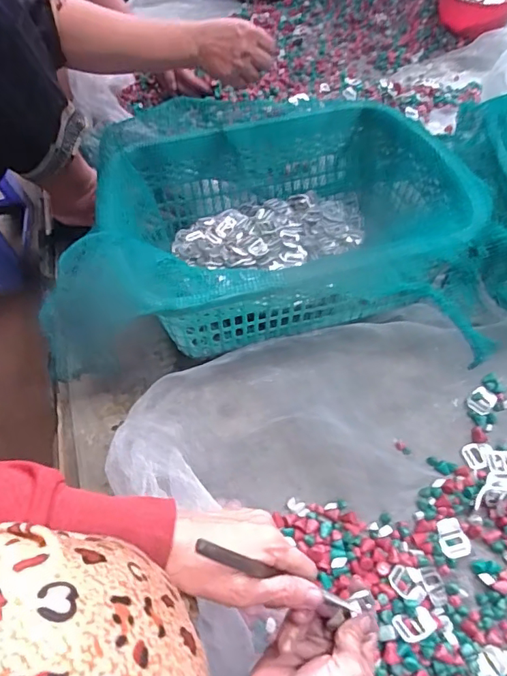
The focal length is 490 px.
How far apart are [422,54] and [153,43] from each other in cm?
77.6

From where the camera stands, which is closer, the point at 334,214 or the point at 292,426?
the point at 292,426

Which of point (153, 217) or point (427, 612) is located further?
point (153, 217)

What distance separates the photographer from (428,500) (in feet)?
1.875

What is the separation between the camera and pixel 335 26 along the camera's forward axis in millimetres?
1196

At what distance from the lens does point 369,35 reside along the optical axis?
1.177 m

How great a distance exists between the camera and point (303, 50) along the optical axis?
1.147 m

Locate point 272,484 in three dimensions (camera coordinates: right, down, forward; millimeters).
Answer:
(23, 172, 583)

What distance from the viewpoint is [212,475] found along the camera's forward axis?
1.926ft

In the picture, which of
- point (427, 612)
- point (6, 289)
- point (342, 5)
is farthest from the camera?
point (342, 5)

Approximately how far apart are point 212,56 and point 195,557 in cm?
61.7

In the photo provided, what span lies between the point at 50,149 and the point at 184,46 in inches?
8.66

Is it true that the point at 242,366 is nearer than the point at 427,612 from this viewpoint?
No

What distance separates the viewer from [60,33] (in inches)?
23.99

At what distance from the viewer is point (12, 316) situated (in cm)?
88.4

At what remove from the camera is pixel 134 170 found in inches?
28.65

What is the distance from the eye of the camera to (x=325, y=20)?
1216 mm

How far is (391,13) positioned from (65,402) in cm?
117.7

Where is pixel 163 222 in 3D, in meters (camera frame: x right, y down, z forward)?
(-0.144, -0.184, 0.789)

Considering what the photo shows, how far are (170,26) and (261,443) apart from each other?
21.22 inches

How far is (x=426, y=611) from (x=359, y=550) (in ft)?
0.274

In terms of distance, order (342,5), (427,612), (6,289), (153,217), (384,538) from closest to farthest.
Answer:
1. (427,612)
2. (384,538)
3. (153,217)
4. (6,289)
5. (342,5)

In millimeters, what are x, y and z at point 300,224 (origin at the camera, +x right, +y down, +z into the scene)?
(73, -177, 771)
